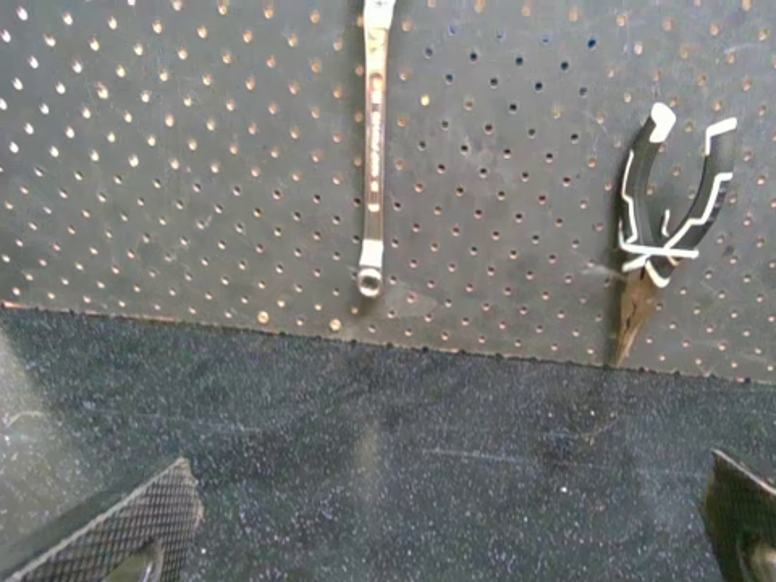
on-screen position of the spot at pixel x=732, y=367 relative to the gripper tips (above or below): above
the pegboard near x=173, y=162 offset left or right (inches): left by 7.3
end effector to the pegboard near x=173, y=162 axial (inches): 10.1
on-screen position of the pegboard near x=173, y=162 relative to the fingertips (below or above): above
